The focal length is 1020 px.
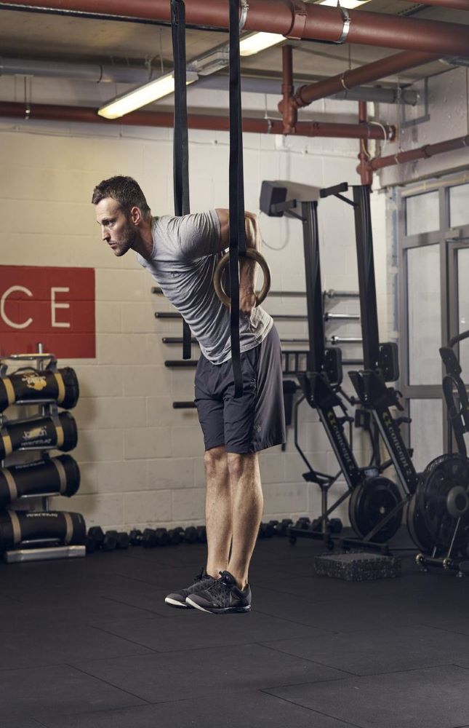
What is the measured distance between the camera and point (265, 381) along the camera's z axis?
7.98ft

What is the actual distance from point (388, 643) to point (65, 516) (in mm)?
2863

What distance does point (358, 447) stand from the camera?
8109 millimetres

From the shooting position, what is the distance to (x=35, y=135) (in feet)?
23.0

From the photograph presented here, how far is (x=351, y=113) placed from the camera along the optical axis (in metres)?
8.09

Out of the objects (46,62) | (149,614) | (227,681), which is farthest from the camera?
(46,62)

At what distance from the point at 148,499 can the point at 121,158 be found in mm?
2443

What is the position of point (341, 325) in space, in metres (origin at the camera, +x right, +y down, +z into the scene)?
(0.83, -0.30, 7.98)

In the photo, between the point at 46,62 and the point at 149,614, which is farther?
the point at 46,62

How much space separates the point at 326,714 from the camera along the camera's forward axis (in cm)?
338

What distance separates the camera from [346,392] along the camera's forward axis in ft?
26.2

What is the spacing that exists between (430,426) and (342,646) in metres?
3.79

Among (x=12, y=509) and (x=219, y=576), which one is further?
(x=12, y=509)

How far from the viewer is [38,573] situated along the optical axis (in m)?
6.11

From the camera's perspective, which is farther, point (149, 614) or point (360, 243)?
point (360, 243)

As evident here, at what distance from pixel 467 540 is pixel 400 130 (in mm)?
3409

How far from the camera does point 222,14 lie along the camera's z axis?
498 centimetres

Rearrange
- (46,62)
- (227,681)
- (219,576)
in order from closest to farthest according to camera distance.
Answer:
(219,576), (227,681), (46,62)

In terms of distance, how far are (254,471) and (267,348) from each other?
30 cm

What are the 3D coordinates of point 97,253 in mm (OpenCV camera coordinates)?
(-962, -775, 7199)

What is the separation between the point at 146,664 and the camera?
13.3 ft

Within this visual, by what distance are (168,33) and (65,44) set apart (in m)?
0.71

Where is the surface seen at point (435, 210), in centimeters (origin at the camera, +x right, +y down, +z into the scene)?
(151, -116, 769)
